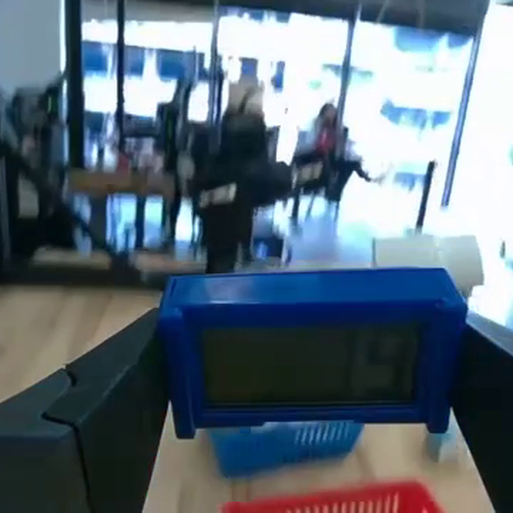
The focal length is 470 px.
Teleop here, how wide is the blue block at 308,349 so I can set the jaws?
Around 1.3 in, I'd say.

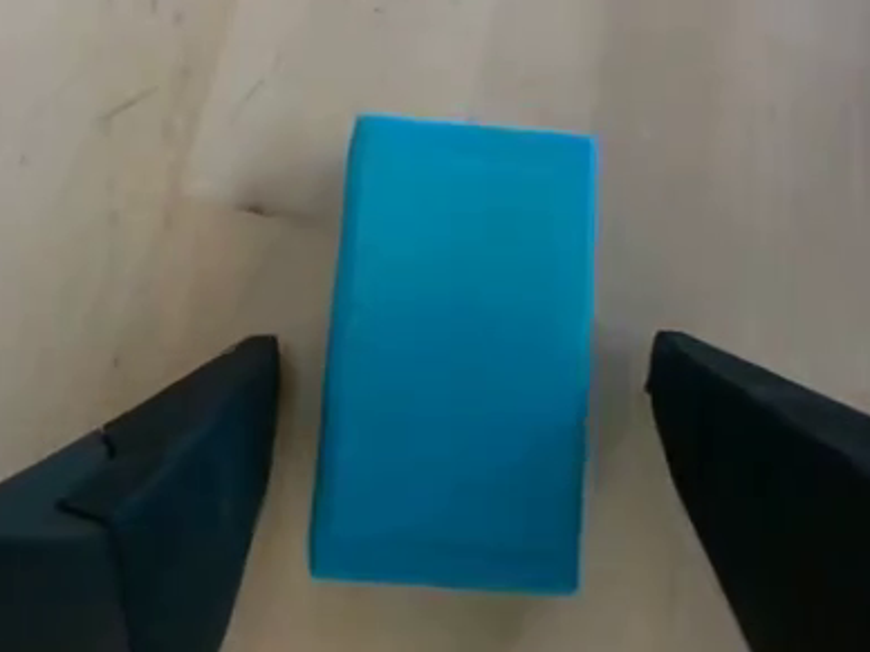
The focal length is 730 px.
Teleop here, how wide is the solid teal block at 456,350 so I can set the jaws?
Around 1.3 in, I'd say.

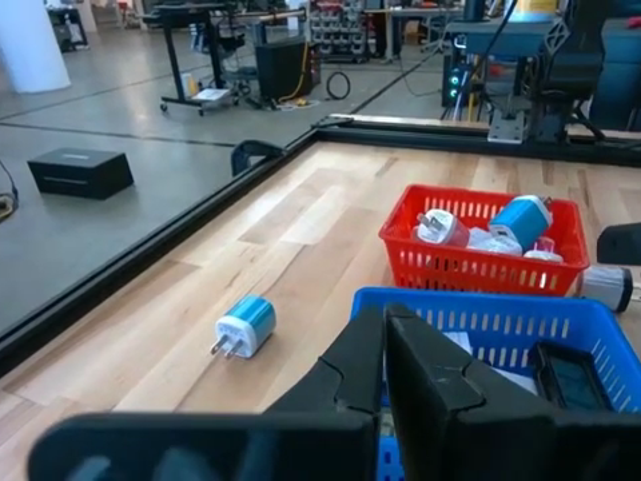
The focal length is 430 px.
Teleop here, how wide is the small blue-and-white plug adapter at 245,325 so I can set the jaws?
Around 1.9 in, I'd say.

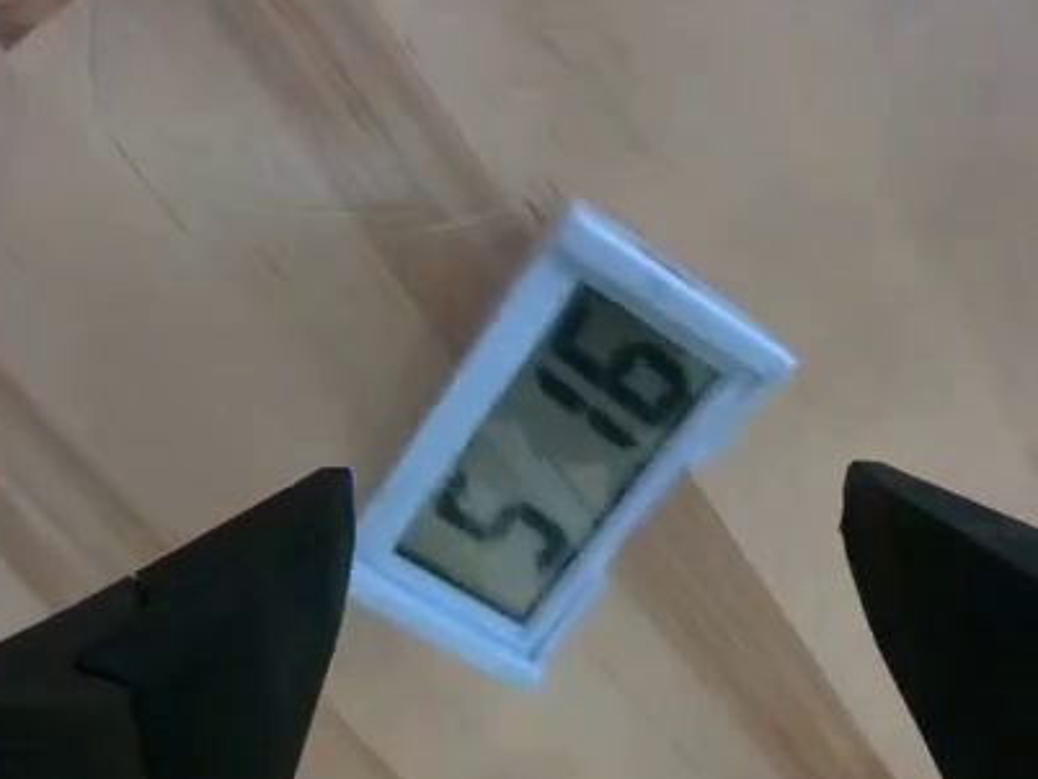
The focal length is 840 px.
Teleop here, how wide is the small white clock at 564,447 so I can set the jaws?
Around 1.3 in, I'd say.

